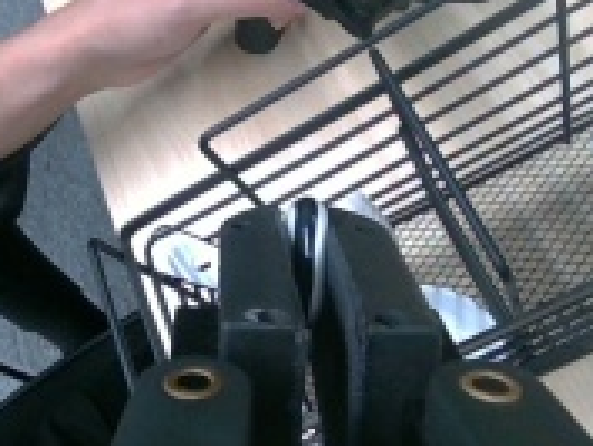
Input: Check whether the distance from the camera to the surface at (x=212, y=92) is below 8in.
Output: no
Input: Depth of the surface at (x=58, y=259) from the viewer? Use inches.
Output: approx. 48.3in
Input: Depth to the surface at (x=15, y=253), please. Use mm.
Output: approx. 513mm
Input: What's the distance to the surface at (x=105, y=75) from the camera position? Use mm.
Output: approx. 345mm
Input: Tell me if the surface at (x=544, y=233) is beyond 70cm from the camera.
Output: no
